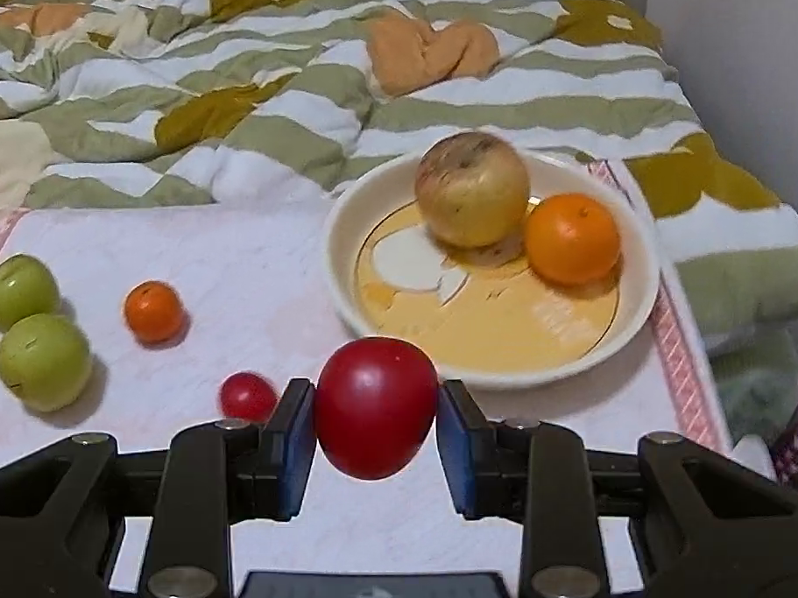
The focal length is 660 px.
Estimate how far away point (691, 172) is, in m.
0.599
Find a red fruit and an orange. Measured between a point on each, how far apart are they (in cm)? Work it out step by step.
Red fruit: at (374, 395), depth ≈ 12.9 cm
Orange: at (569, 233), depth ≈ 36.4 cm
Offset across the image ≈ 11.9 cm
Depth offset = 36.4 - 12.9 = 23.5 cm
Distance = √(offset across the image² + depth offset²) = √(11.9² + 23.5²) = 26.3 cm
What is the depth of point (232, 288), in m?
0.402
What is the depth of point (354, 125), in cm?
85.5
